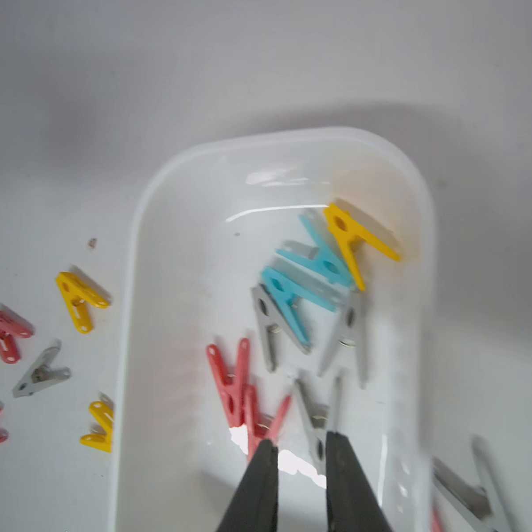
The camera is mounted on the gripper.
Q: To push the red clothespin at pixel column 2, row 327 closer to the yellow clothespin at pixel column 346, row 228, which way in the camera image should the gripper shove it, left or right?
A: Right.
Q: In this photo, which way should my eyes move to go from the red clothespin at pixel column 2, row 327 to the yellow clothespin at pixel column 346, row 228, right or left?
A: Right.
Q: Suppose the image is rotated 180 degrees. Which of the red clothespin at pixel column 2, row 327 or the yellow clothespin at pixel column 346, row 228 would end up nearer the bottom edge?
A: The yellow clothespin.
